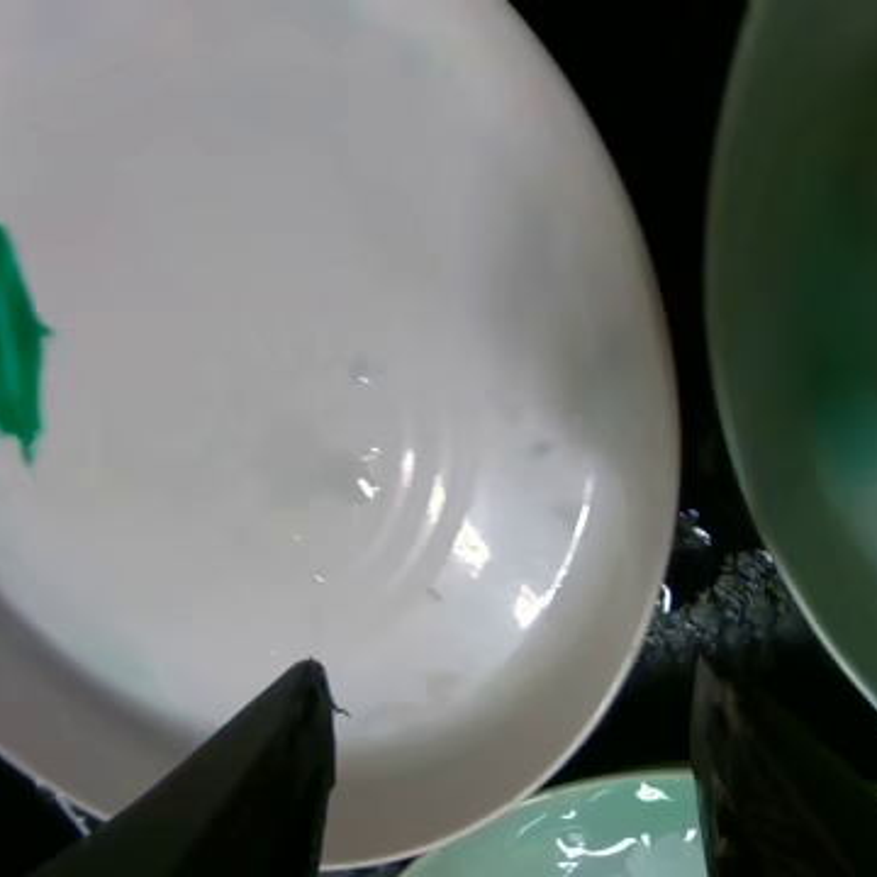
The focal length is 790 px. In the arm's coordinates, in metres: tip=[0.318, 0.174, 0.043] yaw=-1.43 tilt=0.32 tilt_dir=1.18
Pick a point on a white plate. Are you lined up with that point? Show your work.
White plate: at (349, 478)
Where the gripper would land: (568, 574)
Error right in the picture ≈ -0.043 m
Error up in the picture ≈ 0.012 m
Picture right, in the arm's axes = (cos(yaw), sin(yaw)) = (cos(-1.43), sin(-1.43)) = (0.140, -0.990)
Picture up, in the arm's axes = (-sin(yaw), cos(yaw)) = (0.990, 0.140)
Move = error right × picture right + error up × picture up = -0.043 × (0.140, -0.990) + 0.012 × (0.990, 0.140) = (0.006, 0.044) m
Goal = tip + move = (0.318, 0.174) + (0.006, 0.044) = (0.324, 0.218) m
Length of the move = √(0.006² + 0.044²) = 0.044 m
Lined up (within 0.02 m)? 0.044 ≥ 0.02, so no
